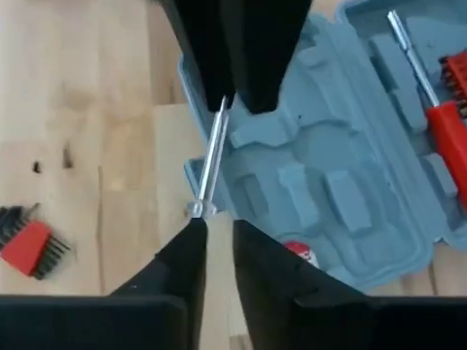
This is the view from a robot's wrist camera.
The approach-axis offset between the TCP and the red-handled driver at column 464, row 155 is 0.124 metres.
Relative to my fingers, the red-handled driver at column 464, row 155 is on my right.
